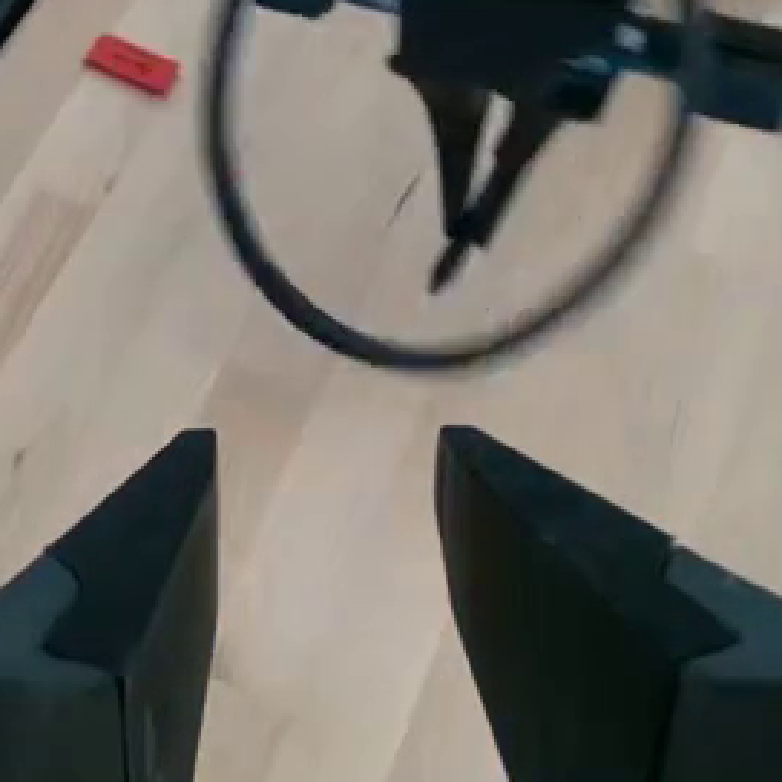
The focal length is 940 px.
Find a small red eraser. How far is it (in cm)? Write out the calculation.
Position in the image: (119, 58)
Edge pixels: (92, 45), (173, 81)
Size in the image = √((173 − 92)² + (81 − 45)²) = 89 px
Actual size ≈ 5.0 cm
Depth = focal length × actual size ÷ size in the image = 940 × 5.0 ÷ 89 = 52.8 cm
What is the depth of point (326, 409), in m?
0.446
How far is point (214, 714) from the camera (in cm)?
39.5
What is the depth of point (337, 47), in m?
0.522
